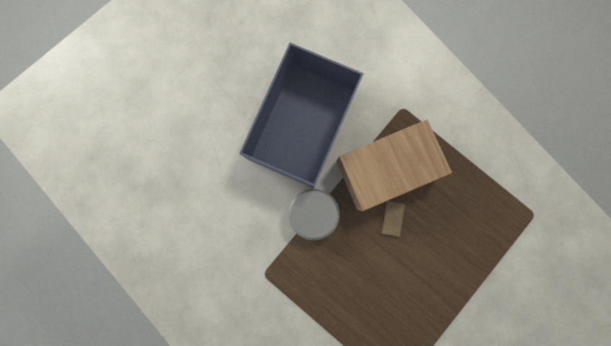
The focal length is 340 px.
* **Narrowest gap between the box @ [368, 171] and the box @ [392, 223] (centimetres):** 0.5 cm
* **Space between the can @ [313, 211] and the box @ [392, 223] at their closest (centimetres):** 7.9 cm
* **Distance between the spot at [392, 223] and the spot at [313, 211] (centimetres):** 14.1 cm
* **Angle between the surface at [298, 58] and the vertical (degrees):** 0°
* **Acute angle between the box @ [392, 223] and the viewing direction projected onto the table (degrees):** 14°
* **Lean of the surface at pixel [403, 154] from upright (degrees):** 90°
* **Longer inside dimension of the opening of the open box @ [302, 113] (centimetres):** 18.7 cm
